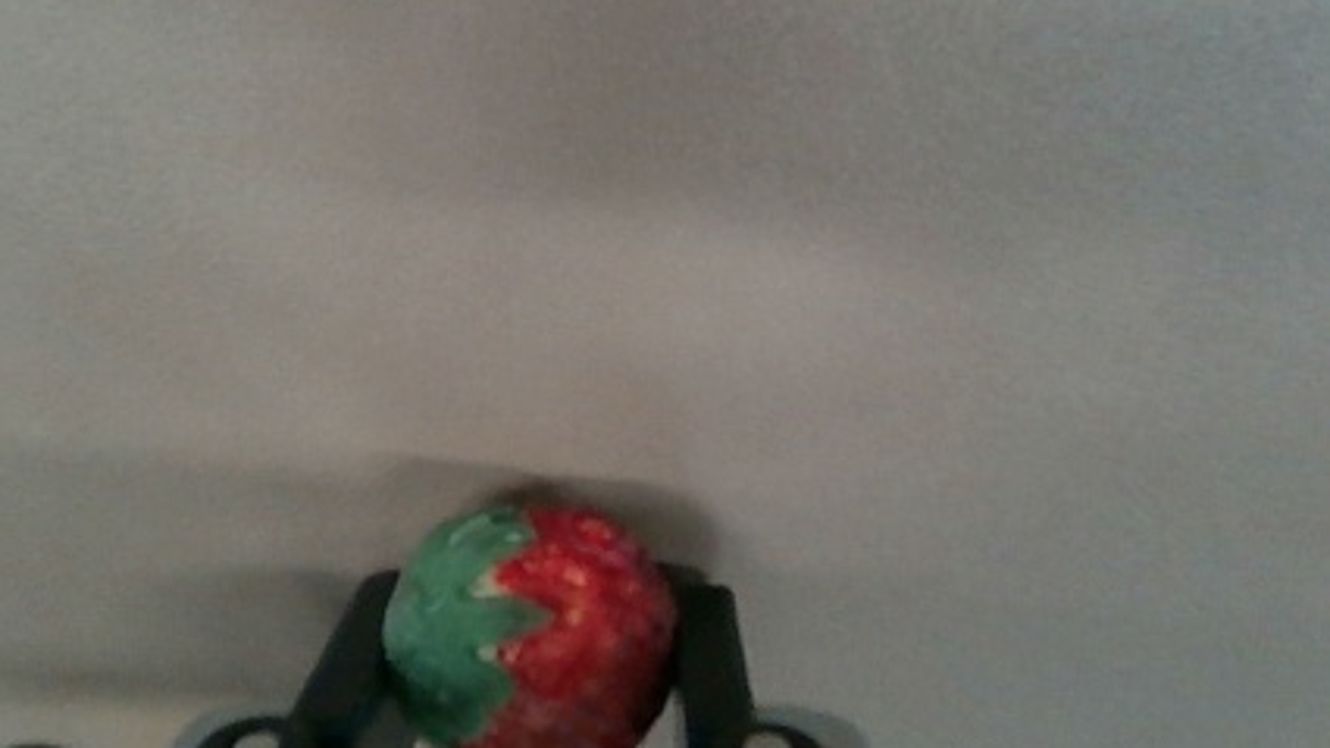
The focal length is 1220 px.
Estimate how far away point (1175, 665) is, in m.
0.161
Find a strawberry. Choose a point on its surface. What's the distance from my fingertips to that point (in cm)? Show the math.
Where the fingertips would meet: pixel (550, 655), depth ≈ 16.4 cm
Strawberry: pixel (536, 614), depth ≈ 13.2 cm
Forward = object depth - fingertip depth = 13.2 - 16.4 = -3.2 cm
Right of the fingertips ≈ 0.1 cm
Down from the fingertips ≈ -1.6 cm
Distance = √(forward² + right² + down²) = √((-3.2)² + 0.1² + (-1.6)²) = 3.6 cm
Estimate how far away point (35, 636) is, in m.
0.151
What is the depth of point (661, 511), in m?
0.150
